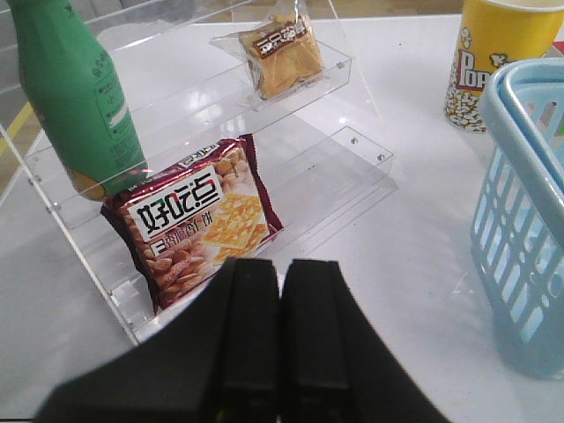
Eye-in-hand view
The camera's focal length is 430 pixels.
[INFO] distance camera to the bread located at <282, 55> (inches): 17.2
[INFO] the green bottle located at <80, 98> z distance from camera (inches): 12.2
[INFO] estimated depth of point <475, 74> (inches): 21.0
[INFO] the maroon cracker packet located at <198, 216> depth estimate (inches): 15.1
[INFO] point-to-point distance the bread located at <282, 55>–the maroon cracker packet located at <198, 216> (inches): 7.2
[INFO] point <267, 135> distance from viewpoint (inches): 23.7
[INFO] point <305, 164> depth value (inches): 22.0
